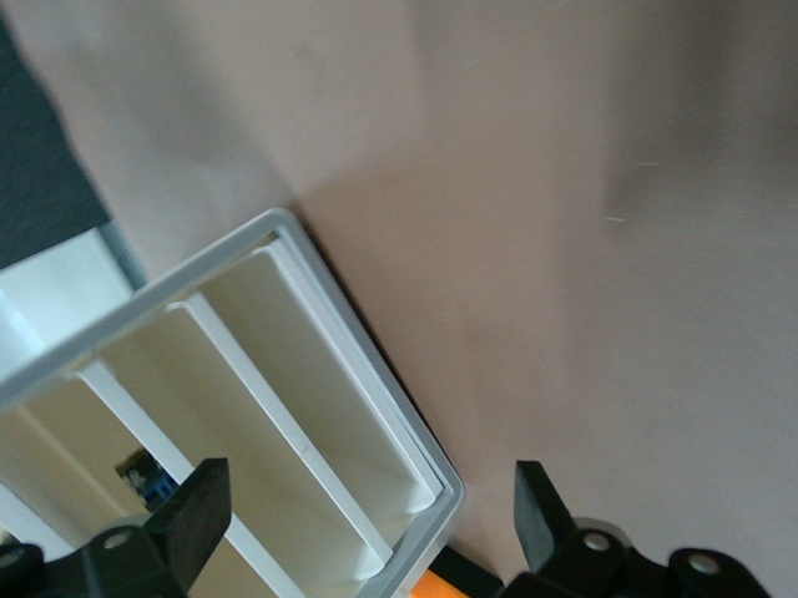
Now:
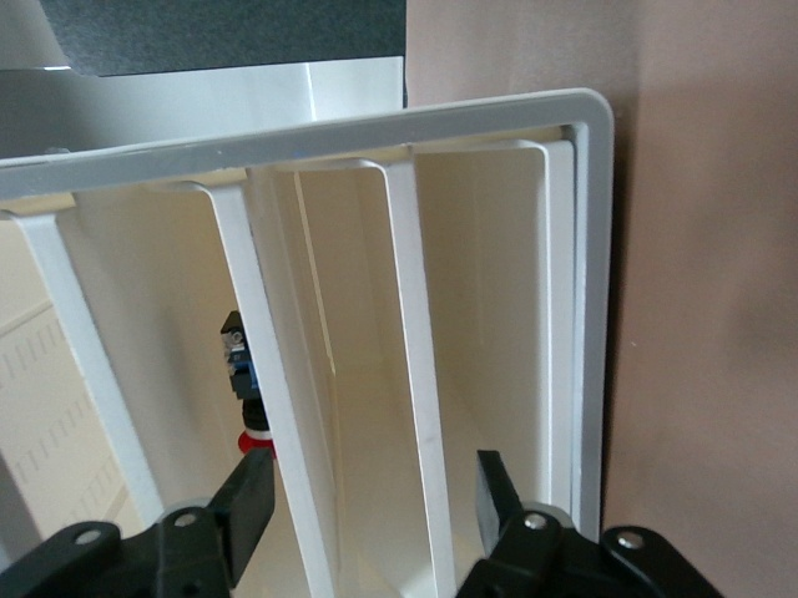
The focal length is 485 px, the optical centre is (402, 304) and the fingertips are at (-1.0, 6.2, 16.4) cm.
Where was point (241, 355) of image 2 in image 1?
[144, 485]
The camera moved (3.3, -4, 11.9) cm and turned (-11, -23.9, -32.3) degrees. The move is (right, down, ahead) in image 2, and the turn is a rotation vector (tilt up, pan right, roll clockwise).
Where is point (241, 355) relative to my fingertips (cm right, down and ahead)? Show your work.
Match in image 1: (144, 485)
Lens distortion: small
With the camera's turn undone = (144, 485) rotated by (11, 23.9, 32.3) degrees = (340, 284)
Shift in x = 340 - 241 = 99 px
Pixels from centre = 340 - 402 = -62 px
Depth = (focal length * move right - pixels from centre * move ahead) / shift = (485 * 3.3 - (-62) * 11.9) / 99 = (1600.5 - (-737.8)) / 99 = 2338.3 / 99 = 23.6 cm
Right of the camera = (x - centre x) * depth / focal length = (241 - 402) * 23.6 / 485 = -7.8 cm
Down from the camera = (y - centre y) * depth / focal length = (355 - 304) * 23.6 / 485 = 2.5 cm
From the fingertips = (right, down, depth) - fingertips = (-7.8, 2.5, 23.6) - (-1.0, 6.2, 16.4) = (-6.8, -3.7, 7.2) cm
Between the fingers? no
